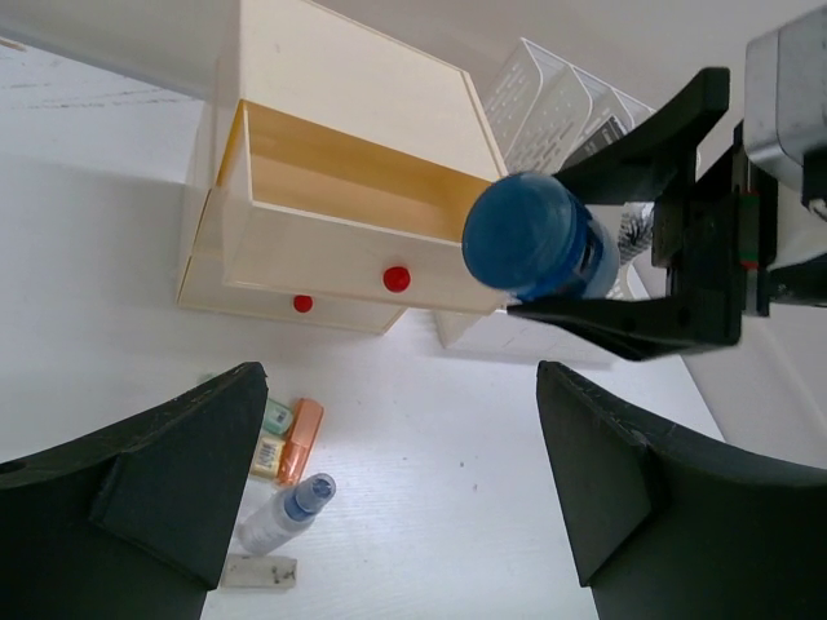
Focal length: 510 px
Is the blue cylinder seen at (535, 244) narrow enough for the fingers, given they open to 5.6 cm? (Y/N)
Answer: N
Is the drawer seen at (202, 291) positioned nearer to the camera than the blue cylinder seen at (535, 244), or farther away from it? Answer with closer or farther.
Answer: farther
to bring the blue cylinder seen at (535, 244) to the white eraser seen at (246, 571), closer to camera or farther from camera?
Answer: farther
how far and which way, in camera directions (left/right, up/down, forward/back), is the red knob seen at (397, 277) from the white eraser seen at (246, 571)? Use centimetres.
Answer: 11.6 cm to the right, 22.0 cm up, 3.1 cm back
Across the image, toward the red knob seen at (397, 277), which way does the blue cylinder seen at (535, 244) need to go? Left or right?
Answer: left
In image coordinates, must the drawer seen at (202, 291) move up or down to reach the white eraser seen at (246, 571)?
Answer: down
